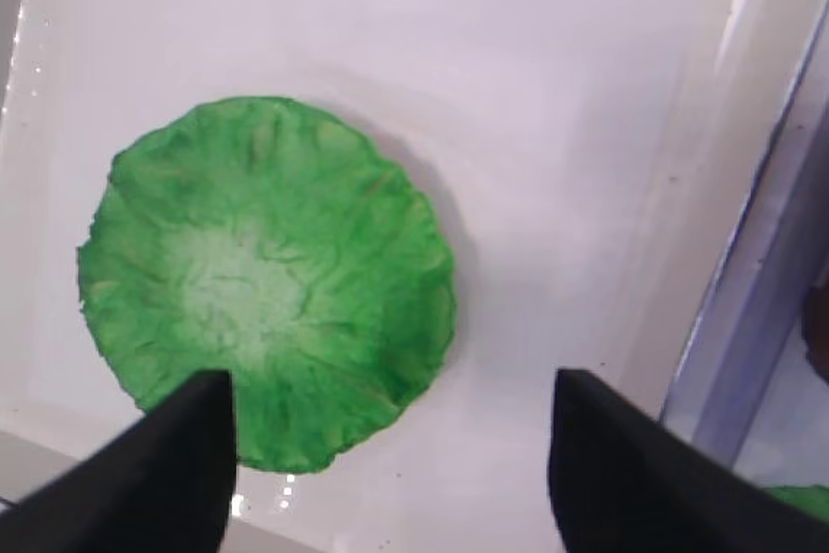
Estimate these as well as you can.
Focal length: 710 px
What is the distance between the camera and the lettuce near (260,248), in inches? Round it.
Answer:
About 9 inches.
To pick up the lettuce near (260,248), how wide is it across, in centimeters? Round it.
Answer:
About 12 centimeters.
